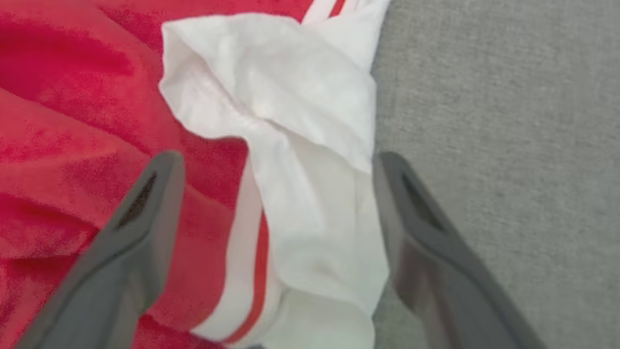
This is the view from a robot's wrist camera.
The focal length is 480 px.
<question>Work out whether the point at column 355, row 52 or the point at column 323, row 288 is the more distant one.</question>
<answer>the point at column 355, row 52</answer>
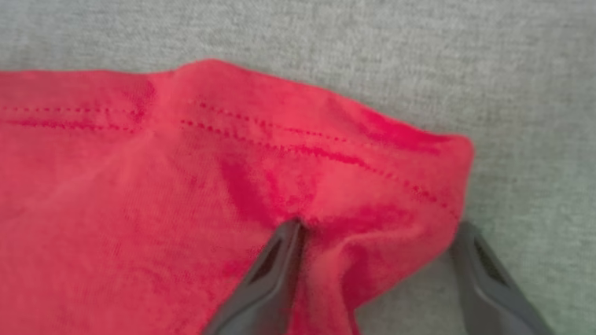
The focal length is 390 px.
<question>Work out whether the point at column 240, row 322 or the point at column 403, row 64 is the more distant one.</question>
<answer>the point at column 403, row 64</answer>
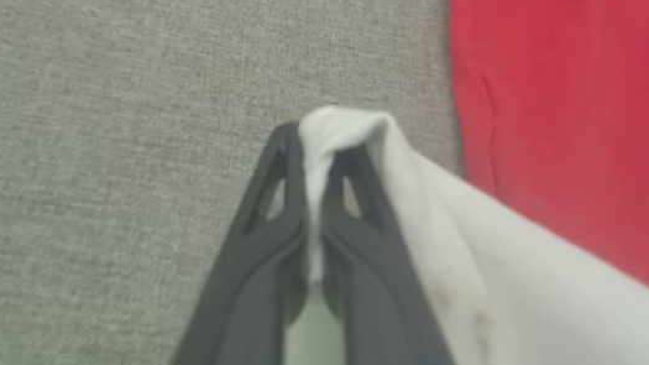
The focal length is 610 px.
<question>Work out whether the point at column 240, row 277 or the point at column 56, row 282 is the more distant one.</question>
<answer>the point at column 56, row 282</answer>
